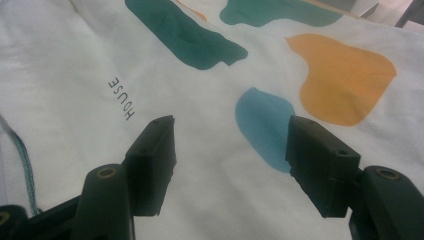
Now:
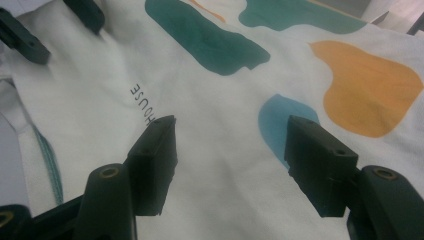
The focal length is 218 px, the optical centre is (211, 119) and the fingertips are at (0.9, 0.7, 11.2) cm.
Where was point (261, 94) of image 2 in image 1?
[238, 88]
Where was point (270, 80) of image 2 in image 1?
[247, 74]
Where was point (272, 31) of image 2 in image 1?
[251, 28]
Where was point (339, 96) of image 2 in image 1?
[314, 88]
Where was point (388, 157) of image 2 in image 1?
[361, 144]
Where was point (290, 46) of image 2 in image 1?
[267, 42]
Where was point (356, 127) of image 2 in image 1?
[331, 117]
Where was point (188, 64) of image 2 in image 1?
[166, 58]
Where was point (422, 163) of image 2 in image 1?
[393, 147]
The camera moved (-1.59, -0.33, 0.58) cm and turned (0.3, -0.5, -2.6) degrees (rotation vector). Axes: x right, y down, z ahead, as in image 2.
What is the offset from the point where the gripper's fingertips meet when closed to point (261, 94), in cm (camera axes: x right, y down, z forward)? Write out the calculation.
In image 1: (238, 88)
Lens distortion: small
Without the rotation = (238, 88) rotated by (-0.3, 0.5, 2.6) degrees = (241, 90)
Parallax in x = 241 − 261 = -20 px
Pixels from centre = 241 − 211 = 30 px
Depth = (focal length × move right − pixels from centre × move ahead) ÷ parallax = (218 × (-1.59) − 30 × 0.58) ÷ (-20) = (-346.62 − 17.4) ÷ (-20) = -364.02 ÷ (-20) = 18.2 cm
Right of the camera = (x − centre x) × depth ÷ focal length = (261 − 211) × 18.2 ÷ 218 = 4.2 cm
Down from the camera = (y − centre y) × depth ÷ focal length = (94 − 119) × 18.2 ÷ 218 = -2.1 cm
Offset = (right, down, depth) − fingertips = (4.2, -2.1, 18.2) − (0.9, 0.7, 11.2) = (3.3, -2.8, 7.0) cm
Would closing now pinch that exact spot? no
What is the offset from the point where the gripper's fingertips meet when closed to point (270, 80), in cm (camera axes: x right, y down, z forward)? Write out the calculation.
In image 1: (247, 74)
Lens distortion: small
Without the rotation = (247, 74) rotated by (-0.3, 0.5, 2.6) degrees = (251, 77)
Parallax in x = 251 − 270 = -19 px
Pixels from centre = 251 − 211 = 40 px
Depth = (focal length × move right − pixels from centre × move ahead) ÷ parallax = (218 × (-1.59) − 40 × 0.58) ÷ (-19) = (-346.62 − 23.2) ÷ (-19) = -369.82 ÷ (-19) = 19.5 cm
Right of the camera = (x − centre x) × depth ÷ focal length = (270 − 211) × 19.5 ÷ 218 = 5.3 cm
Down from the camera = (y − centre y) × depth ÷ focal length = (80 − 119) × 19.5 ÷ 218 = -3.5 cm
Offset = (right, down, depth) − fingertips = (5.3, -3.5, 19.5) − (0.9, 0.7, 11.2) = (4.4, -4.2, 8.3) cm
Would closing now pinch that exact spot? no
